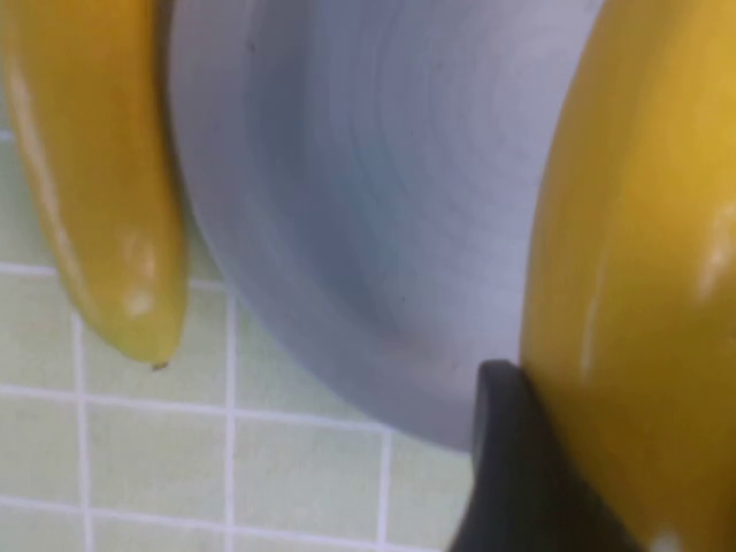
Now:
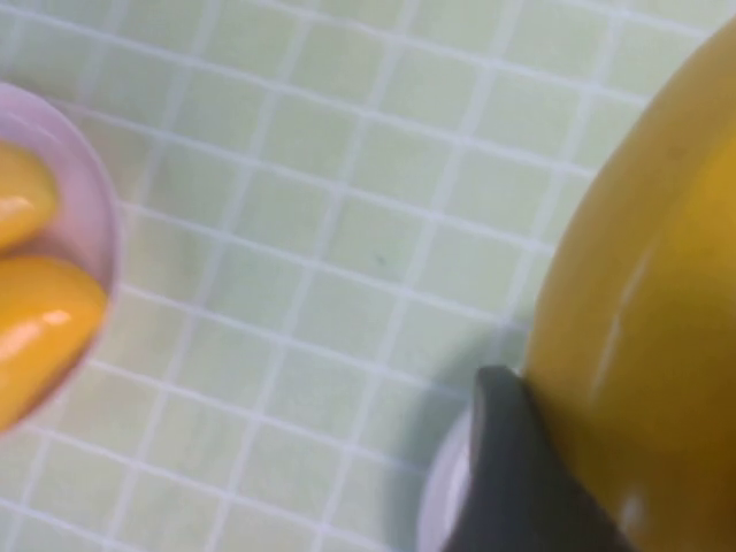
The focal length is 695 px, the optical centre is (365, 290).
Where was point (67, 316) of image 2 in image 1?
out of view
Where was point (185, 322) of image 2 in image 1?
out of view
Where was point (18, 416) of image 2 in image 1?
out of view
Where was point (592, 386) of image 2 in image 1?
moved
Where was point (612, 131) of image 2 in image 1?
out of view
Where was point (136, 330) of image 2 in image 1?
out of view
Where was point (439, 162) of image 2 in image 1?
out of view
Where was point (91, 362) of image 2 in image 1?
out of view
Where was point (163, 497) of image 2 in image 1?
out of view
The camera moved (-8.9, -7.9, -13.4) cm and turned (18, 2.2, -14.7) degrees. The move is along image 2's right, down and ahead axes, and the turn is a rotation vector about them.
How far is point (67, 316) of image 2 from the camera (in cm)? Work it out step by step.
Match in image 1: out of view, so can't triangulate
Depth by eye ≈ 31.2 cm
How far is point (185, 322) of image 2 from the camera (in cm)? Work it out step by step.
Match in image 1: out of view, so can't triangulate
Depth by eye ≈ 34.9 cm
